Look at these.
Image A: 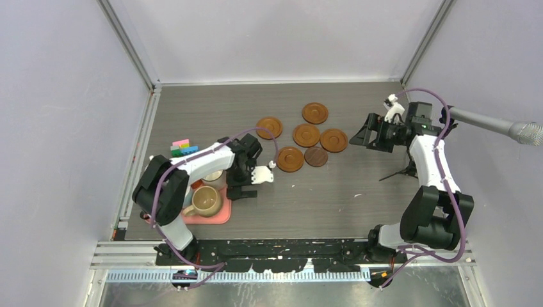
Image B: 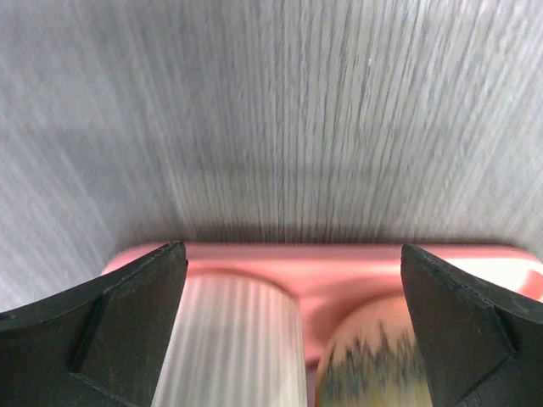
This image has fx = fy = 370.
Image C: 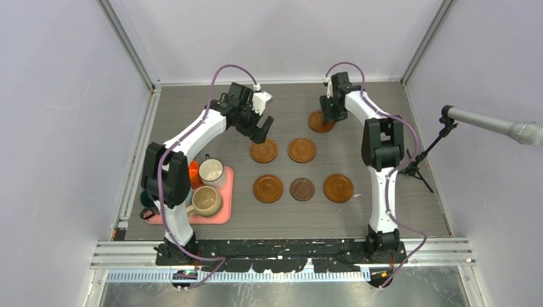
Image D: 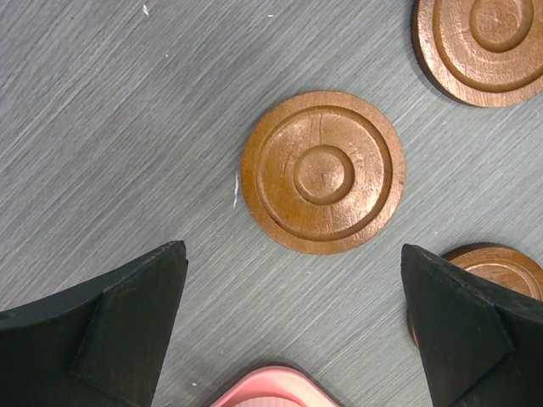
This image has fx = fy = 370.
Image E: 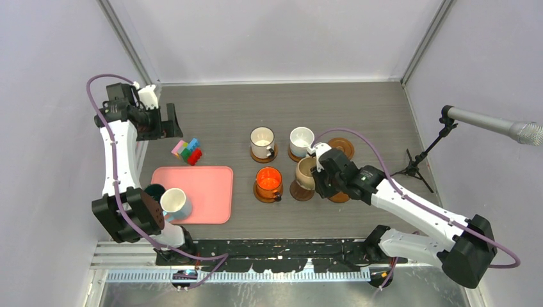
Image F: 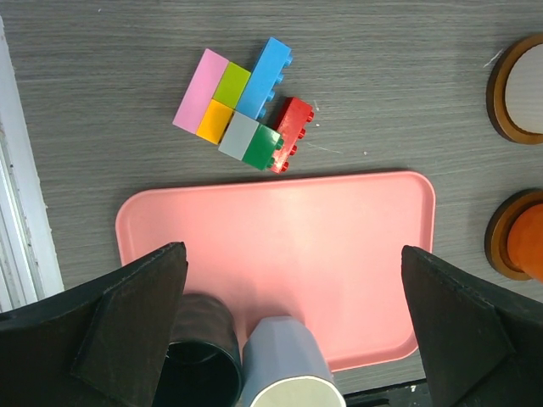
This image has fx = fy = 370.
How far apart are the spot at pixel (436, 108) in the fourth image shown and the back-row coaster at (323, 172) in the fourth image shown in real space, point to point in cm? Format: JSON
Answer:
{"estimate_cm": 8.7}
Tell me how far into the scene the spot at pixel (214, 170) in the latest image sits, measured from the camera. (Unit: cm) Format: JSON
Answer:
{"estimate_cm": 34.1}
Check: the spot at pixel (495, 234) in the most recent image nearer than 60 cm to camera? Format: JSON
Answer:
{"estimate": true}
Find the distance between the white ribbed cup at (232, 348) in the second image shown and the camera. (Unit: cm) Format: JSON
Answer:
{"estimate_cm": 14.3}
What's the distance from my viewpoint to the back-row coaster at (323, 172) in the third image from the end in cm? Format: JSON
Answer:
{"estimate_cm": 24.5}
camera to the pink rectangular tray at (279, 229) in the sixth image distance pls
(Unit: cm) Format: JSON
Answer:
{"estimate_cm": 36.2}
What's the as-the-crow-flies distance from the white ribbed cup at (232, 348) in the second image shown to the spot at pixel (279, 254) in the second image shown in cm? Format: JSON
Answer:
{"estimate_cm": 4.4}
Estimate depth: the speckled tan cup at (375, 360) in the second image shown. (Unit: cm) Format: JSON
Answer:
{"estimate_cm": 15.7}
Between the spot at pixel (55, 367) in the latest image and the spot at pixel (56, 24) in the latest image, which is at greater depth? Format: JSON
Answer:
{"estimate": "spot at pixel (56, 24) in the latest image"}
